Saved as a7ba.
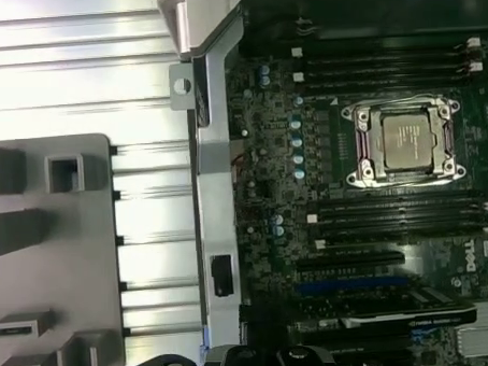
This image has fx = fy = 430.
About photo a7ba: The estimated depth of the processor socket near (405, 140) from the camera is 354 mm.
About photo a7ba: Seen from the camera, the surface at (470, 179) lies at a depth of 364 mm.
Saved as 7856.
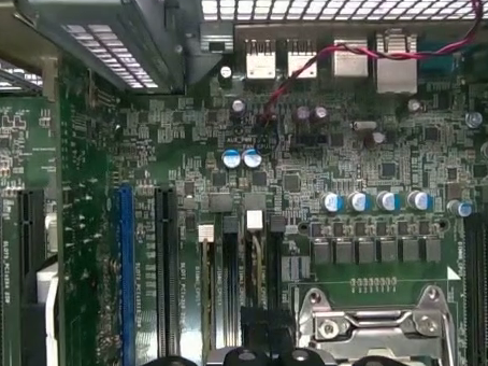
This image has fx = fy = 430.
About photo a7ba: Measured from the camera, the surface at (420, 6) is 298 mm away.
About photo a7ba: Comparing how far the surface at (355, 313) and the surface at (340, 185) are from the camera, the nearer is the surface at (355, 313).
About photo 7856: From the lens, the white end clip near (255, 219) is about 181 mm away.
